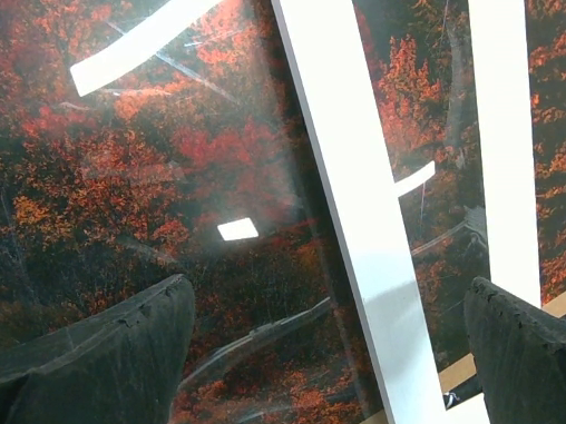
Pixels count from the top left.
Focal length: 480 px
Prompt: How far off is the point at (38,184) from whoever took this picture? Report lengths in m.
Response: 0.138 meters

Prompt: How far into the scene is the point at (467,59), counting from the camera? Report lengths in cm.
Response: 16.8 centimeters

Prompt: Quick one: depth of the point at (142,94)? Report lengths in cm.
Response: 14.2 centimeters

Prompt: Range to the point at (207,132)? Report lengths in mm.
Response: 148 millimeters

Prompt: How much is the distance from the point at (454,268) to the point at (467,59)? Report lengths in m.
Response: 0.078 meters

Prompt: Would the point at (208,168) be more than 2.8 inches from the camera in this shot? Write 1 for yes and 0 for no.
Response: 1

